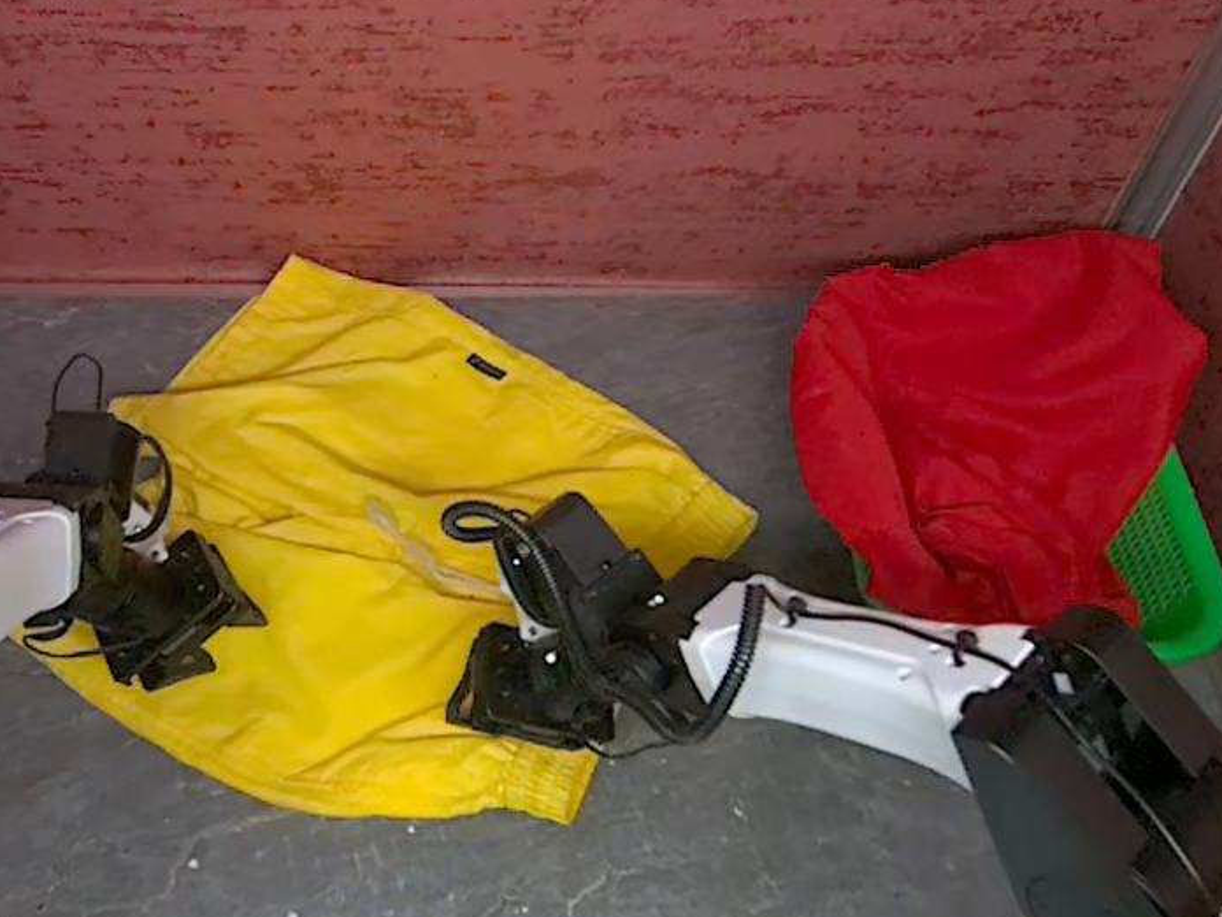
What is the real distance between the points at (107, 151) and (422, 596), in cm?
49.8
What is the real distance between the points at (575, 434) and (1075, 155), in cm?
52.0
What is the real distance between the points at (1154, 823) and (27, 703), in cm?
75.7
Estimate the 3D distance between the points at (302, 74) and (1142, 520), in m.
0.77
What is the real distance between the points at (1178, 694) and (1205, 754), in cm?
2.5
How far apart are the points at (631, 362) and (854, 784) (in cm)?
43.0
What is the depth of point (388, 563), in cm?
101.5
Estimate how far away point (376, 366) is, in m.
1.17
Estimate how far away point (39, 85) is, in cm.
109.0
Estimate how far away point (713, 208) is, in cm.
119.4
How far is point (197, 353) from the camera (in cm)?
118.5
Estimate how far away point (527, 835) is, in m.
0.90
